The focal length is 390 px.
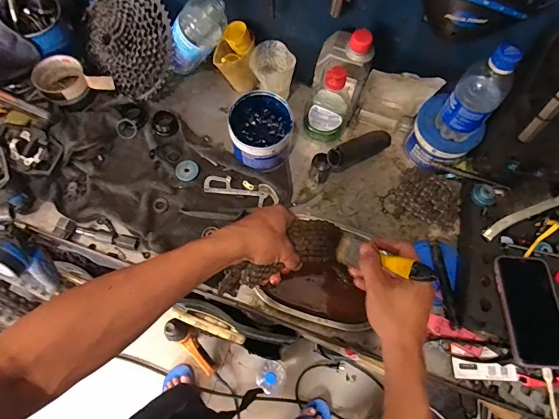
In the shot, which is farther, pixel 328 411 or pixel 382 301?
pixel 328 411

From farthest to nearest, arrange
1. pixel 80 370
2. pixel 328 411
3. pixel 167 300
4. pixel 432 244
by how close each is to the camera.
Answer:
pixel 328 411 → pixel 432 244 → pixel 167 300 → pixel 80 370

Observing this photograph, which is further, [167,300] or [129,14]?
[129,14]

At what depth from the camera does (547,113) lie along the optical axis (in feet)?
1.647

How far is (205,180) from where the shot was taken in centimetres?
64.8

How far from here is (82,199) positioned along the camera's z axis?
24.78 inches

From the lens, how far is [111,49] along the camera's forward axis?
2.122 ft

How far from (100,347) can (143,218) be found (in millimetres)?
284

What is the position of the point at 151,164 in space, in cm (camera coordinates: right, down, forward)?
(-21.5, -7.6, 66.2)

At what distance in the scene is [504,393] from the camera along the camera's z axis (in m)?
0.547

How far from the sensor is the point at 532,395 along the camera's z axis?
546 mm

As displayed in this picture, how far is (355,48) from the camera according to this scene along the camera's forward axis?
0.554 m

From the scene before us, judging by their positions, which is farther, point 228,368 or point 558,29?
point 228,368

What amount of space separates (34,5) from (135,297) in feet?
1.888

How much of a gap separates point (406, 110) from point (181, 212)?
1.416ft

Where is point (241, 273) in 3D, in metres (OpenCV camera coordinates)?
(-0.050, 0.086, 0.519)

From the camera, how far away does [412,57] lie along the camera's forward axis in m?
0.586

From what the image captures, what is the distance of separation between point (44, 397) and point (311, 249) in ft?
1.146

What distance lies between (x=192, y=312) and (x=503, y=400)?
1.639ft

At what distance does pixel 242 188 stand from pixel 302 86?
8.96 inches

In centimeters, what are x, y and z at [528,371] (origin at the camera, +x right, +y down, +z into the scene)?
(36.4, 23.7, 55.6)

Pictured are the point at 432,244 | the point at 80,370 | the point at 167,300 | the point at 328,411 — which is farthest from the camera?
the point at 328,411

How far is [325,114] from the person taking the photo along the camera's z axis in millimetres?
627
